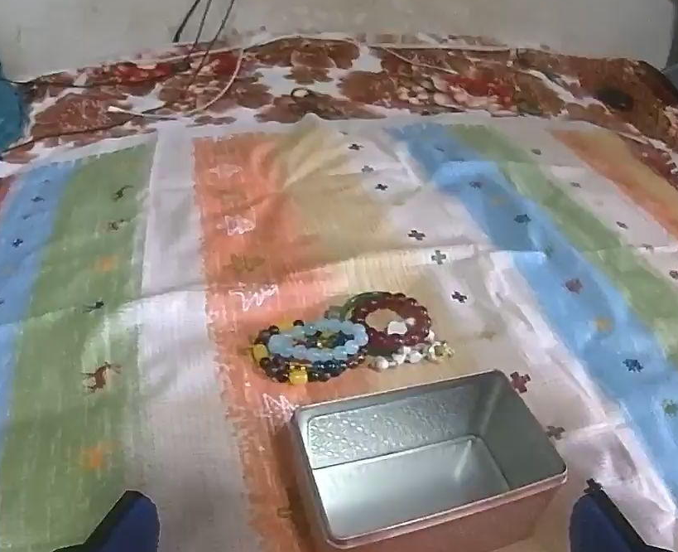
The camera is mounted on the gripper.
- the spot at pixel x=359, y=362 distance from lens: 407 millimeters
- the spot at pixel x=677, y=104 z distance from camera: 1057 millimeters
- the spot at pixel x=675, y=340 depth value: 451 millimeters
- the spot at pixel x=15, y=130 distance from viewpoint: 782 millimeters
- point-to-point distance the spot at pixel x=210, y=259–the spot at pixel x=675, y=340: 497 millimeters
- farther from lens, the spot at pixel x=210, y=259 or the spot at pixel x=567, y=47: The spot at pixel x=567, y=47
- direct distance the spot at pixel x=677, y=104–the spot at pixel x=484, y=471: 1222 millimeters
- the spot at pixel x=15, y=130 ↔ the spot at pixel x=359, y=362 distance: 804 millimeters
